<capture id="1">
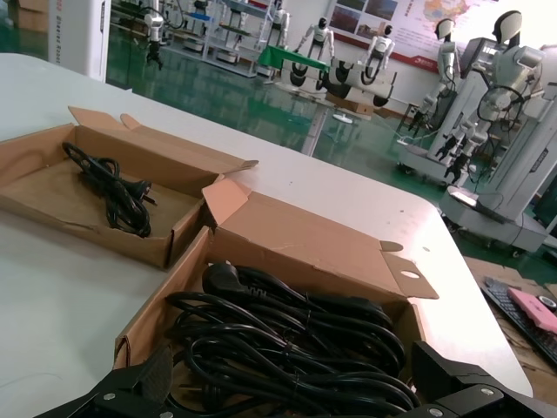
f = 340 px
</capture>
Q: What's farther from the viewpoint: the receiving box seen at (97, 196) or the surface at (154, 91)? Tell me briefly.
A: That's the surface at (154, 91).
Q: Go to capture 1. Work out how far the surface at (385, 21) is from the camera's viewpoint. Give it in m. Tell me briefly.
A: I'd say 4.82 m.
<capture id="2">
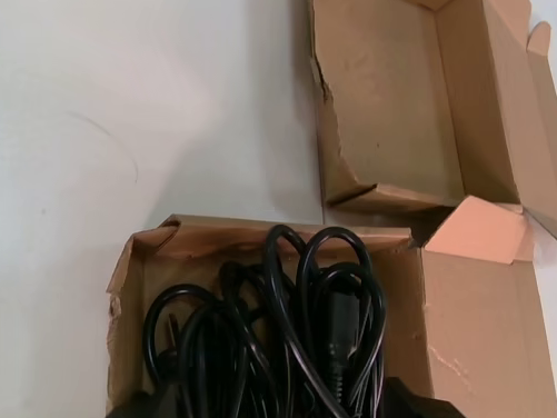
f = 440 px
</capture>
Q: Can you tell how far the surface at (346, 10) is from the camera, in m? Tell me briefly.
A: About 0.40 m from the camera.
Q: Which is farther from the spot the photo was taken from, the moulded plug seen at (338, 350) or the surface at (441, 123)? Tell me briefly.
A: I'd go with the surface at (441, 123).
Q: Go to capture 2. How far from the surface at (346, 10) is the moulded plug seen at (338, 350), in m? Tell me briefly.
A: Looks like 0.31 m.
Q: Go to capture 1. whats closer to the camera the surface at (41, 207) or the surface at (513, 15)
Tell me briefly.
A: The surface at (41, 207) is closer.
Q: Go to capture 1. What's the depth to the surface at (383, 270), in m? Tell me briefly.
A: Roughly 0.44 m from the viewpoint.
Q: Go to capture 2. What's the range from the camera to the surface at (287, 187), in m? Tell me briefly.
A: That's 0.32 m.
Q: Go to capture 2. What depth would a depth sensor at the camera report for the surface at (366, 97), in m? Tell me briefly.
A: Somewhere near 0.39 m.
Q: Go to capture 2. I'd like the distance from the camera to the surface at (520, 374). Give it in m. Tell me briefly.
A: I'd say 0.37 m.
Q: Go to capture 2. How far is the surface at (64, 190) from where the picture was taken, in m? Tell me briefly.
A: Somewhere near 0.25 m.
